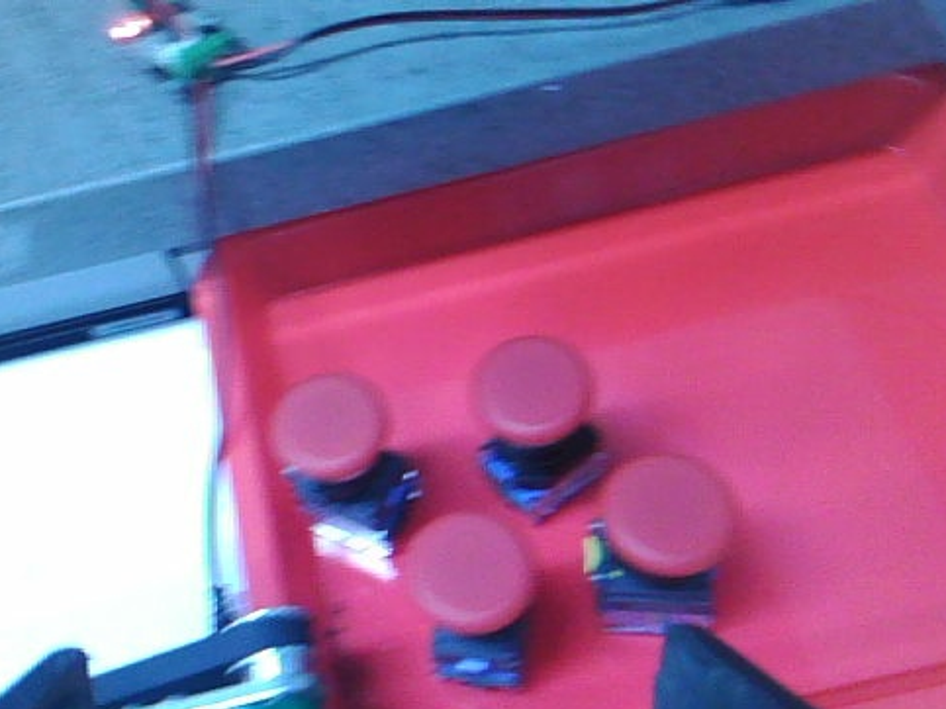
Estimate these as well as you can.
> Is it the red button at [471, 572] or the red tray that's closer to the camera?
red button
> Let's figure out how wide the red button at [471, 572] is. Give it in metres. No need to be exact. Just the number.
0.04
